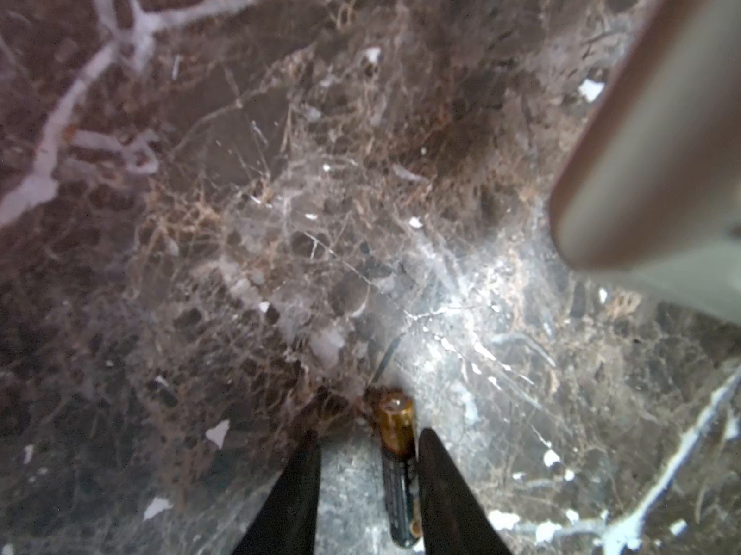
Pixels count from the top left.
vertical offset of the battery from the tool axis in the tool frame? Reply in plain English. Around 0.8 cm up, I think.
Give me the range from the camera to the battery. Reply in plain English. I'd estimate 9.4 cm.
